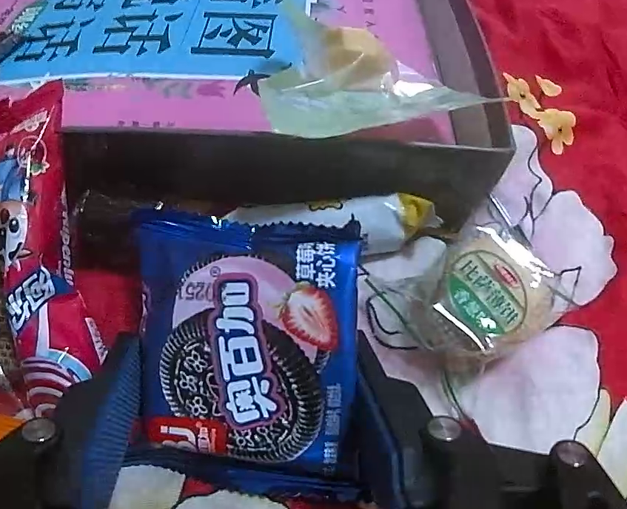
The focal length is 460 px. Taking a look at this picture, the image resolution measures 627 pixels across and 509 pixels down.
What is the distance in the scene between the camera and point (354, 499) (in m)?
0.10

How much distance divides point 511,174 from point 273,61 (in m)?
0.11

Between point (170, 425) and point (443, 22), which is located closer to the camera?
point (170, 425)

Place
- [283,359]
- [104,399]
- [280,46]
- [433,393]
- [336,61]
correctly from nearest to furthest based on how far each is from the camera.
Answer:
[104,399] → [283,359] → [433,393] → [336,61] → [280,46]

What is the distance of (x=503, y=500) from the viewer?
7.2 cm

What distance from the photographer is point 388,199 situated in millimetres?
138

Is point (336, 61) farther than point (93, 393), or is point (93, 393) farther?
point (336, 61)

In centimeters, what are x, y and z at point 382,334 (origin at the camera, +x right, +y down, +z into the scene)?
(2.1, 2.4, 13.4)

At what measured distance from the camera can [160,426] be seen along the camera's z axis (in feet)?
0.33

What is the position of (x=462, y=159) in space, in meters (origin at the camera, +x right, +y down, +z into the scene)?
(0.046, -0.028, 0.132)

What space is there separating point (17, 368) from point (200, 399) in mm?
61

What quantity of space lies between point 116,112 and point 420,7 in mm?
166

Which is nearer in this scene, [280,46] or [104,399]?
[104,399]

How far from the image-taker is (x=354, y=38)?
147mm

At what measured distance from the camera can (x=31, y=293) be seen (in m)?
0.10

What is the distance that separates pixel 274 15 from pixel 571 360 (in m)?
0.20

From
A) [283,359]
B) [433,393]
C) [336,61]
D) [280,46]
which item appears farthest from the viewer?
[280,46]

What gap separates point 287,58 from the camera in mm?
187

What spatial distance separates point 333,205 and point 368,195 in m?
0.01

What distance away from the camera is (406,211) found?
0.14 metres

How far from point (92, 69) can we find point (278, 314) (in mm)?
153

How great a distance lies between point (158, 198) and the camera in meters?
0.14

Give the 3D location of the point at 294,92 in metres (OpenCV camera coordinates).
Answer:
(-0.005, -0.048, 0.129)
